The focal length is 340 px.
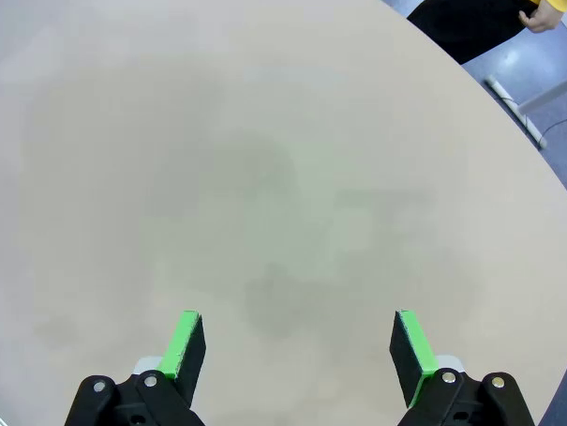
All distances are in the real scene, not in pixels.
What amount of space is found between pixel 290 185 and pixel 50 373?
0.26 metres

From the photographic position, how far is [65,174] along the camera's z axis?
0.805ft

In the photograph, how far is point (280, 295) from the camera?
25.9 centimetres

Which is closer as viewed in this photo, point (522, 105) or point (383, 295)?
point (383, 295)

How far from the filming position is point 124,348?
23.3 centimetres

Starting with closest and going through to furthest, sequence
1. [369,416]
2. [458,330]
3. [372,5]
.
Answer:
[369,416] < [458,330] < [372,5]

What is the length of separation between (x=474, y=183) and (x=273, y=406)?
280 millimetres

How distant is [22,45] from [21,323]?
0.916ft

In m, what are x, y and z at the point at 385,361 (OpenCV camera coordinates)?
(0.087, 0.127, 0.264)

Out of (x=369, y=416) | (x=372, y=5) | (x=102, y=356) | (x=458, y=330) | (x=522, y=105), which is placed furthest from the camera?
(x=522, y=105)

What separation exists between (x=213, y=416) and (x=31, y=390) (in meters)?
0.17

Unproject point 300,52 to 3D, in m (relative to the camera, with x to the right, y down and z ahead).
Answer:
(0.015, -0.150, 0.295)

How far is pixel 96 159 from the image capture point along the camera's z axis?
0.826ft

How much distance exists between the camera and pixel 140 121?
10.33 inches

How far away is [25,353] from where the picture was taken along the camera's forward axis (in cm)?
21.5

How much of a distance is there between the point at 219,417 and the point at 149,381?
0.18 meters

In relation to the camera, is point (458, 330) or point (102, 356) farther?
point (458, 330)

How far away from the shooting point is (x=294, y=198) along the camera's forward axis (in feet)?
0.90

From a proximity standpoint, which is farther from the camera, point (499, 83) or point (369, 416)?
point (499, 83)

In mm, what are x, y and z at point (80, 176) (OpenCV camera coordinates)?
(-168, -31, 247)

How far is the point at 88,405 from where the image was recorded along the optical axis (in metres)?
0.07

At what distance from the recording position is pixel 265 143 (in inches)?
10.86

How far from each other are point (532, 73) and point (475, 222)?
1.95 meters
